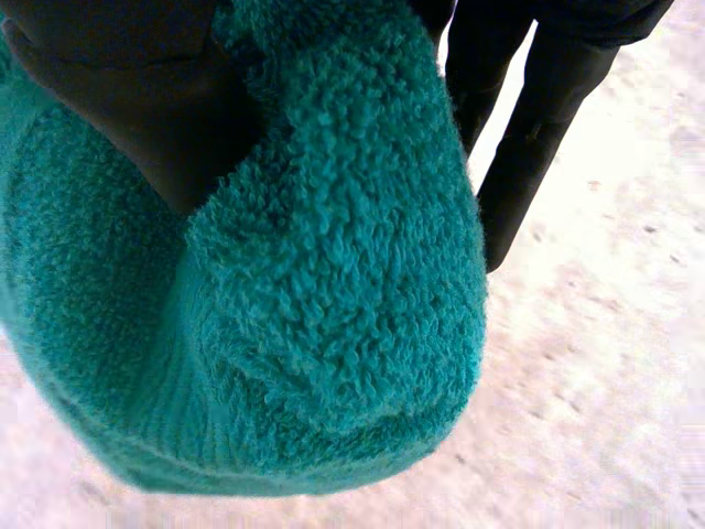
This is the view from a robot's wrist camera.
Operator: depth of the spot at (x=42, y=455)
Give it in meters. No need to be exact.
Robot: Around 0.43 meters
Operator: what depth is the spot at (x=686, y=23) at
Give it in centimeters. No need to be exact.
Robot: Around 76 centimeters
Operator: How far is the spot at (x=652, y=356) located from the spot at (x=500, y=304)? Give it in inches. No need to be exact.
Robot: Around 8 inches
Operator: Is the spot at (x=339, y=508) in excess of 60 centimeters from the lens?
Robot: No
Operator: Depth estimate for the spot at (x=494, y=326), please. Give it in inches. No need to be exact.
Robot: Around 21 inches
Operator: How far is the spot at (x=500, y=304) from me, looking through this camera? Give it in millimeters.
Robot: Around 551 millimeters
